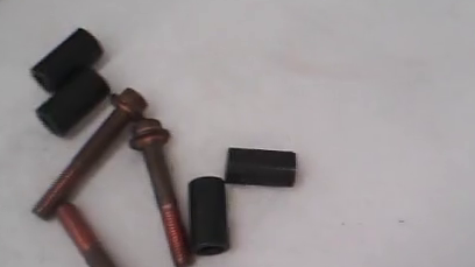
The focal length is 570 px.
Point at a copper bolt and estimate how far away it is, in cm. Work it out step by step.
Position in the image: (149, 139)
Opposite edges: (146, 120), (168, 246)
Size in the image = √((168 - 146)² + (246 - 120)²) = 128 px
Actual size ≈ 6.1 cm
Depth = focal length × actual size / size in the image = 570 × 6.1 / 128 = 27.2 cm
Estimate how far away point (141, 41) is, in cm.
31.7
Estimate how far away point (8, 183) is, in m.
0.276
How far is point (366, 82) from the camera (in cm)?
31.6
